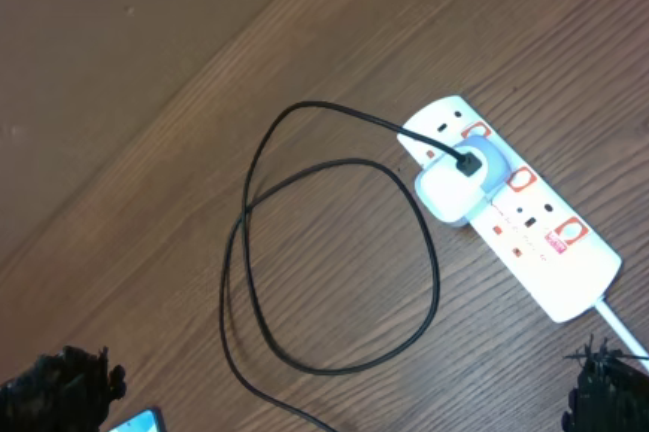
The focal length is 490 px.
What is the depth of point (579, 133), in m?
0.394
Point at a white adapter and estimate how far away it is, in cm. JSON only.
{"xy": [560, 258], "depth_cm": 35.5}
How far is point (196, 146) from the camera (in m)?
0.570
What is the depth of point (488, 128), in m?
0.407
